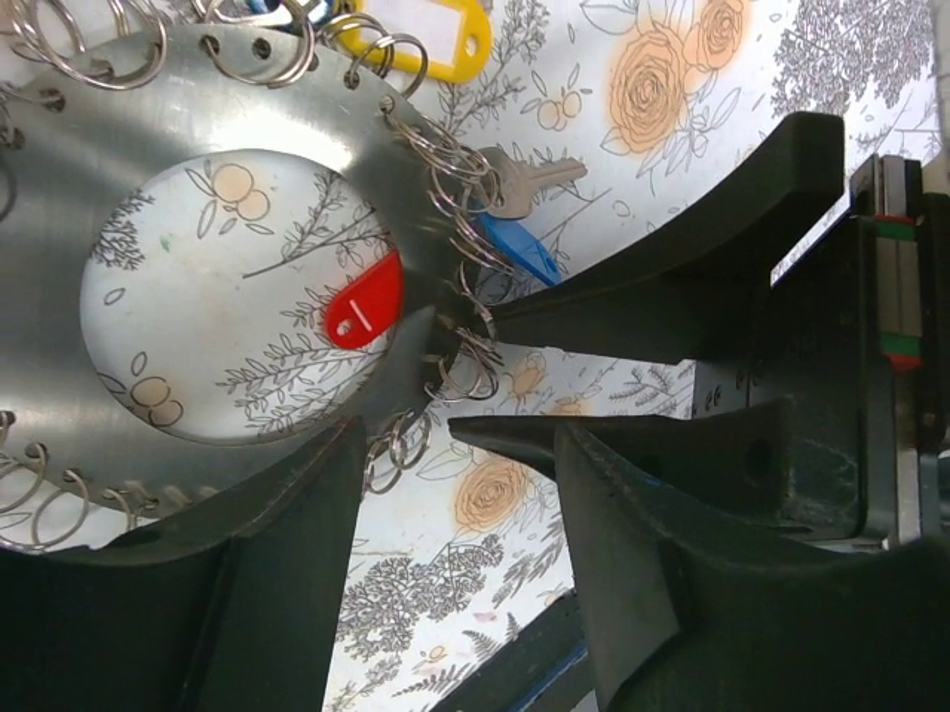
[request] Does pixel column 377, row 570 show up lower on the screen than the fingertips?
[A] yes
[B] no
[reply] [A] yes
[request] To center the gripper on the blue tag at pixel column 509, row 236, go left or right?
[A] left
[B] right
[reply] [B] right
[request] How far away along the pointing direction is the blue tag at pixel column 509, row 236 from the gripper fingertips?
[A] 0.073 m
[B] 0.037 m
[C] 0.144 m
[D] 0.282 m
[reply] [A] 0.073 m
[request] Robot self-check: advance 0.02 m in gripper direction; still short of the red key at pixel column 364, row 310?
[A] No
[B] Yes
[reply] [B] Yes
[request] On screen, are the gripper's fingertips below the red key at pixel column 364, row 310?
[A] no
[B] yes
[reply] [B] yes
